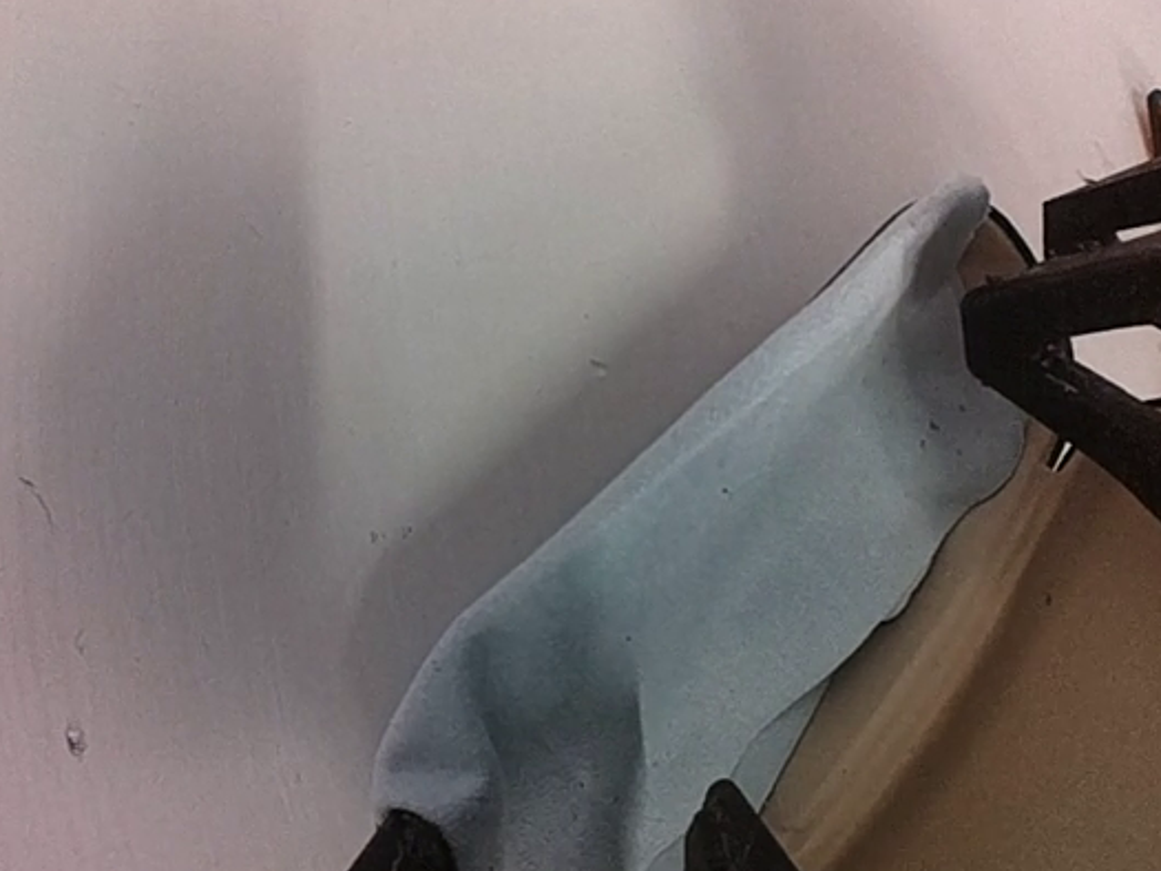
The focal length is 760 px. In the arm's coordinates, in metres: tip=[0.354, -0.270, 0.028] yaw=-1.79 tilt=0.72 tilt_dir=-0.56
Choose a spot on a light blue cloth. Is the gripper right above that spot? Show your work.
Light blue cloth: at (651, 659)
Spot straight below the gripper: (555, 804)
Error right in the picture ≈ 0.015 m
Error up in the picture ≈ 0.022 m
Picture right, in the arm's axes = (cos(yaw), sin(yaw)) = (cos(-1.79), sin(-1.79)) = (-0.217, -0.976)
Picture up, in the arm's axes = (-sin(yaw), cos(yaw)) = (0.976, -0.217)
Move = error right × picture right + error up × picture up = 0.015 × (-0.217, -0.976) + 0.022 × (0.976, -0.217) = (0.018, -0.019) m
Target = tip + move = (0.354, -0.270) + (0.018, -0.019) = (0.372, -0.289) m
Distance to move = √(0.018² + (-0.019)²) = 0.026 m
Lined up (within 0.02 m)? 0.026 ≥ 0.02, so no
